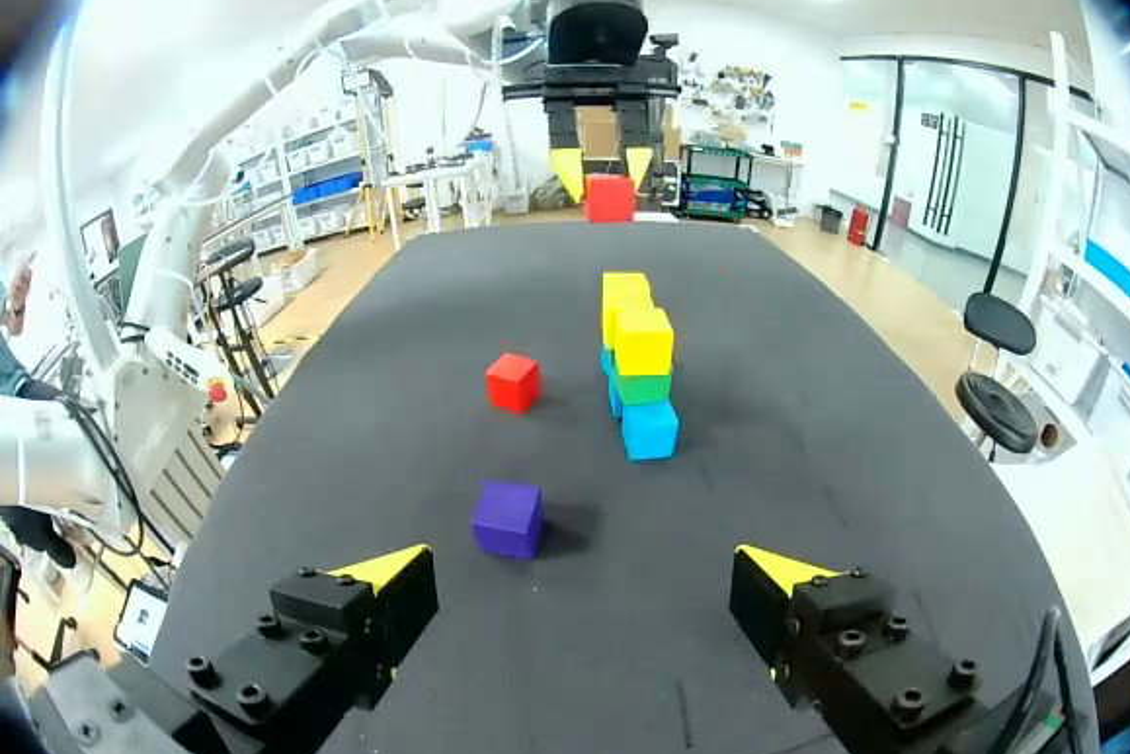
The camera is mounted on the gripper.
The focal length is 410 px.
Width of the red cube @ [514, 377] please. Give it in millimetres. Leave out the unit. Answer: 39
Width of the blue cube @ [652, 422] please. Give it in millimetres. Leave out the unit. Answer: 35
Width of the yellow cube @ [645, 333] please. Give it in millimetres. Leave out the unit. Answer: 33
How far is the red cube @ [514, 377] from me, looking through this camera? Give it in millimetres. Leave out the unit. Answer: 290
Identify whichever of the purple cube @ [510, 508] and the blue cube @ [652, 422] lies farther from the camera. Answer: blue cube
